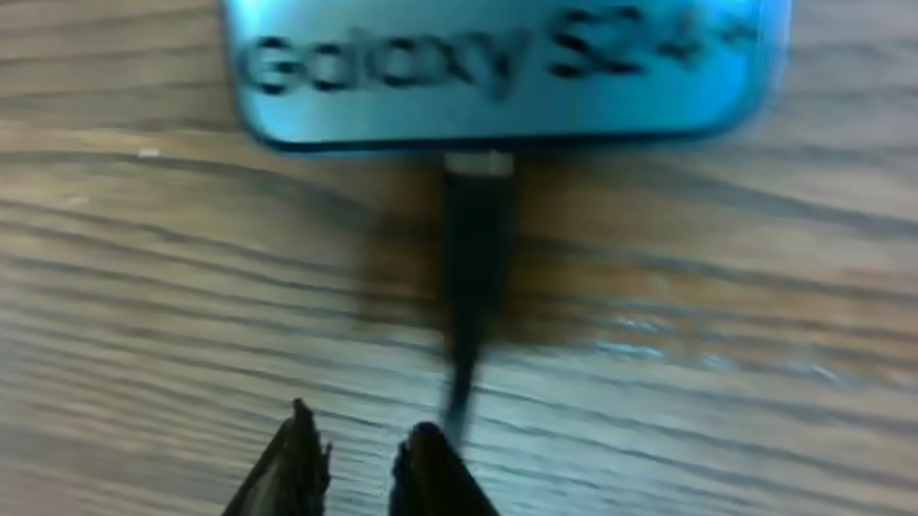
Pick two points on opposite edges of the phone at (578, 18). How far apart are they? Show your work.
Actual size: about 8.1 cm
Opposite edges: (224, 18), (788, 18)
Size in the image = 788 - 224 = 564 px
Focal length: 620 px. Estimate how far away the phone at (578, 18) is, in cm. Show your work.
Depth = focal length * actual size / size in the image = 620 * 8.1 / 564 = 8.9 cm
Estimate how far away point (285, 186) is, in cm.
11.0
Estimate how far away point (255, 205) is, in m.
0.112
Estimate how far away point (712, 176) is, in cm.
9.2
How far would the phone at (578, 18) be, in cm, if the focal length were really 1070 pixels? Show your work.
Depth = focal length * actual size / size in the image = 1070 * 8.1 / 564 = 15.4 cm
